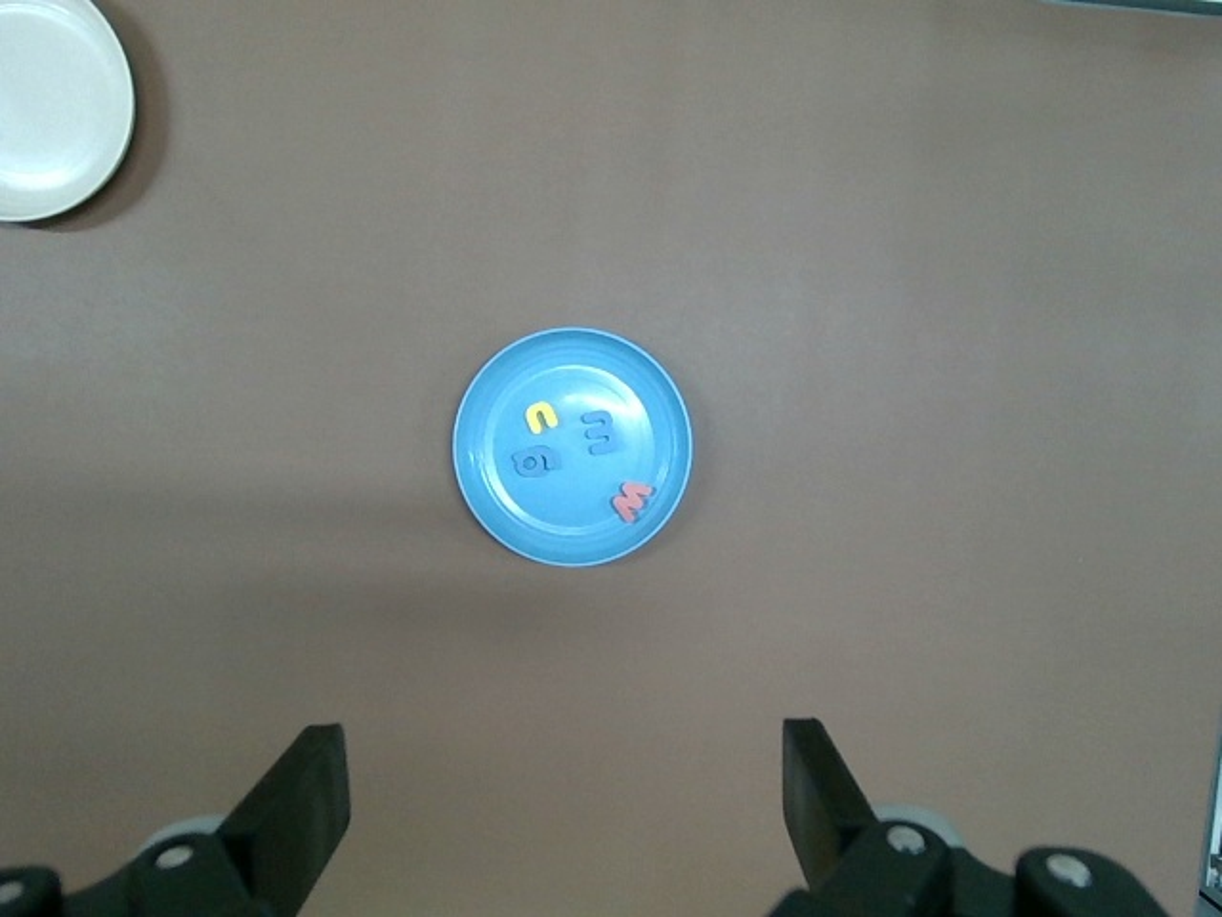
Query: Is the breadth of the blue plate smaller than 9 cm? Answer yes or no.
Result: No.
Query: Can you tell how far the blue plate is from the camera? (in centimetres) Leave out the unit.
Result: 63.3
